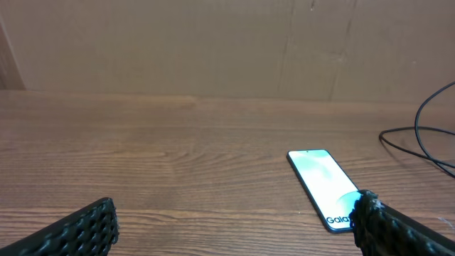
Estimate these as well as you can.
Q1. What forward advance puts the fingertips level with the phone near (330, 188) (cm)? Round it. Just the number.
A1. 19

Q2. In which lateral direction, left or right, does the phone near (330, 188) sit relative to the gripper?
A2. right

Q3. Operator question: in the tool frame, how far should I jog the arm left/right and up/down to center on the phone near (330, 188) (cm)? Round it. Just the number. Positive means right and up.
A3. 15, -15

